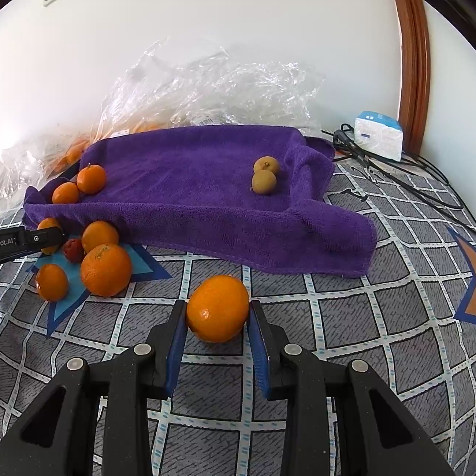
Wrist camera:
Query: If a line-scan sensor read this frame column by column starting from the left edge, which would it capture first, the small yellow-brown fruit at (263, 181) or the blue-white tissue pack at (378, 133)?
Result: The small yellow-brown fruit.
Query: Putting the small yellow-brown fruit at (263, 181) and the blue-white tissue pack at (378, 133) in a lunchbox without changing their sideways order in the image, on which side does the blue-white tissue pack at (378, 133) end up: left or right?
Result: Right.
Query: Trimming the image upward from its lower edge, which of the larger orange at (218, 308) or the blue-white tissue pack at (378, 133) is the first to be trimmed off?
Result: The larger orange.
